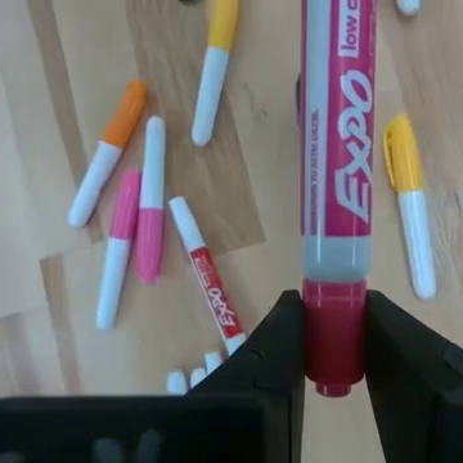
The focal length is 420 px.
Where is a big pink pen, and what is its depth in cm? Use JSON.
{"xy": [337, 142], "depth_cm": 9.3}
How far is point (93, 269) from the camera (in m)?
0.234
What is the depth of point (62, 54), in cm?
24.6
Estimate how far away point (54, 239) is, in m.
0.240
